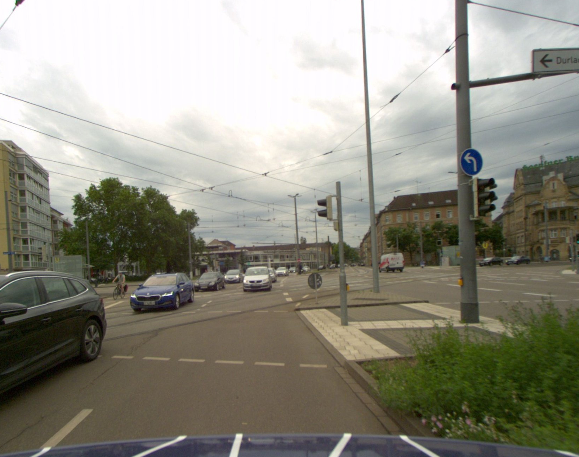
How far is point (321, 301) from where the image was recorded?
1397 cm

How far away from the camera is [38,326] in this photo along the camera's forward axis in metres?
3.63

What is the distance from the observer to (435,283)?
73.0 ft

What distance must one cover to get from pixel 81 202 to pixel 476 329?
66.2 meters

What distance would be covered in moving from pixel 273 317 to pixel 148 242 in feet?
192

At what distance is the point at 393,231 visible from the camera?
8408 cm

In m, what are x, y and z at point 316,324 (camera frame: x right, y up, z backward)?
(0.69, -2.64, -8.71)

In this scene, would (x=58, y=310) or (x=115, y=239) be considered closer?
(x=58, y=310)

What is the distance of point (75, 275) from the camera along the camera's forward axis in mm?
36607

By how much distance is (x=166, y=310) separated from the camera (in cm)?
1234

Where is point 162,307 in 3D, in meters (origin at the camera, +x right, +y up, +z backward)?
(-4.73, -2.87, -11.02)

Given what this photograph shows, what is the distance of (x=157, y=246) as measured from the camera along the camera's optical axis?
63.3 metres

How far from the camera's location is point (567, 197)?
9029 cm

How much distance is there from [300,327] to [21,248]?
59082 millimetres

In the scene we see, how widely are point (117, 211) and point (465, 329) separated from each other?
60042 mm

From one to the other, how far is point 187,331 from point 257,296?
10.1m

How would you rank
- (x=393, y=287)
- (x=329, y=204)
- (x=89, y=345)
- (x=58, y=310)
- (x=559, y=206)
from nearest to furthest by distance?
(x=58, y=310), (x=89, y=345), (x=329, y=204), (x=393, y=287), (x=559, y=206)

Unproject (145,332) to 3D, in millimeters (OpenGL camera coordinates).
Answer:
(-3901, -2776, -7874)

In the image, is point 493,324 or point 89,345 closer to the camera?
point 89,345

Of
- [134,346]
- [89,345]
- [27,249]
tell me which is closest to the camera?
[89,345]

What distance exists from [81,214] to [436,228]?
7928 centimetres

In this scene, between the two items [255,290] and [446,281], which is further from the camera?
[446,281]

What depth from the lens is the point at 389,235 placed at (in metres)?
83.8
